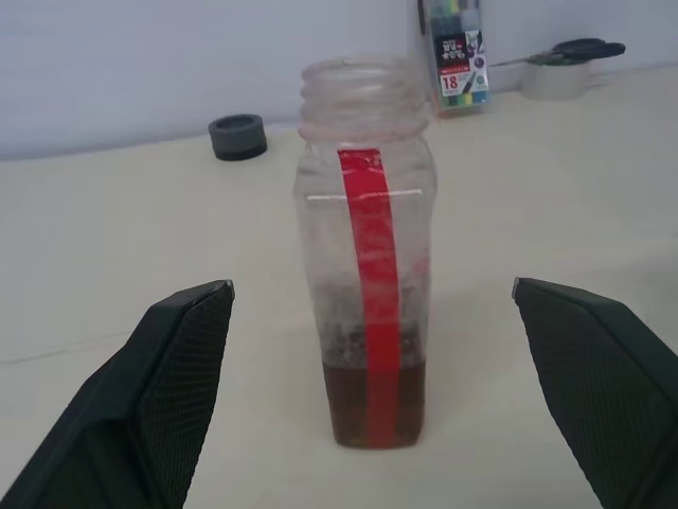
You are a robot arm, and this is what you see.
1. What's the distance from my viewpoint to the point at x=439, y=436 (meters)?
0.184 m
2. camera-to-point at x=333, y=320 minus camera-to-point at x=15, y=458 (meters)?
-0.045 m
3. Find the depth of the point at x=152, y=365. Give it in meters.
0.063 m
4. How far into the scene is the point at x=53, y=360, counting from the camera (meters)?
0.237 m
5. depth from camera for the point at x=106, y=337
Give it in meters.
0.249 m
